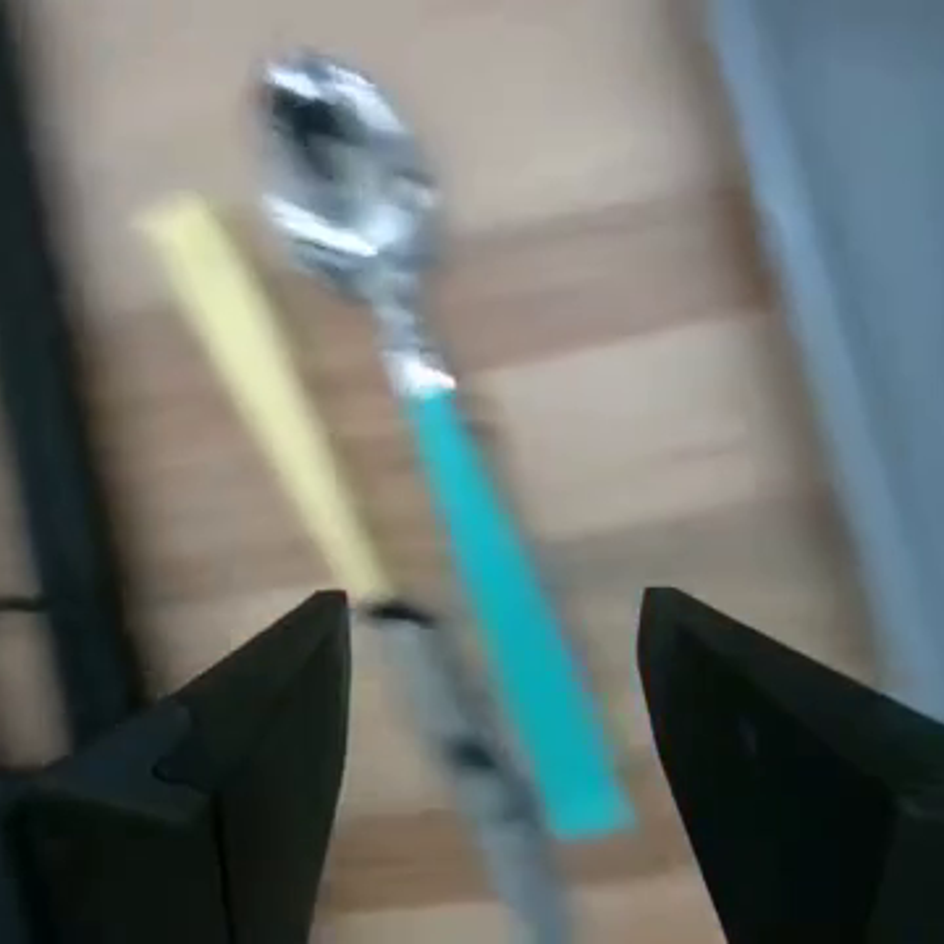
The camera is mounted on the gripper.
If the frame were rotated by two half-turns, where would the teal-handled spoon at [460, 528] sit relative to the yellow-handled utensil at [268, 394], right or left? right
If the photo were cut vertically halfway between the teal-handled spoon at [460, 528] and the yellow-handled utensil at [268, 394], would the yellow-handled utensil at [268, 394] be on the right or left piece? left
